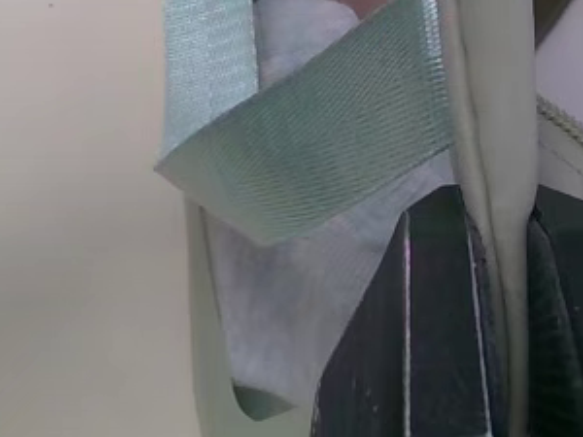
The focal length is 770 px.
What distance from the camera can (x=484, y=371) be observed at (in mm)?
61

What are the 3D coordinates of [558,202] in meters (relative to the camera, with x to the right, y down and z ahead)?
(0.028, -0.002, 0.076)

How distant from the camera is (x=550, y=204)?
76 mm

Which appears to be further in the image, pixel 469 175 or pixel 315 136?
pixel 315 136

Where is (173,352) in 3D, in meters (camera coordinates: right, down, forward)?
(-0.029, 0.034, 0.202)

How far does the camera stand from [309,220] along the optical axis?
0.412 ft

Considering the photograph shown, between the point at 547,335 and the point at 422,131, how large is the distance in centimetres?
3.4

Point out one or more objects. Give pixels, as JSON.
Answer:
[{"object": "light green strap", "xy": [313, 105]}]

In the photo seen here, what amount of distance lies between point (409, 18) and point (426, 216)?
0.081ft

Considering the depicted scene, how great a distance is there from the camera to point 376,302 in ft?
0.230

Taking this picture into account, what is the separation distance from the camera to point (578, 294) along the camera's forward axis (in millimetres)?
65

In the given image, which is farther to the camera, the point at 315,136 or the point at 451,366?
the point at 315,136

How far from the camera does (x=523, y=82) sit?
0.256 ft

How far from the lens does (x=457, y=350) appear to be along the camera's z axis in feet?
0.205

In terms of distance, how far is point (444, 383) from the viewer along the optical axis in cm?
6.0

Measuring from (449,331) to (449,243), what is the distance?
0.037 ft

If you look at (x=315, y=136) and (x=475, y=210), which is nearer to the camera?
(x=475, y=210)

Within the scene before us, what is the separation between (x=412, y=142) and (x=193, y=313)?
0.121 meters
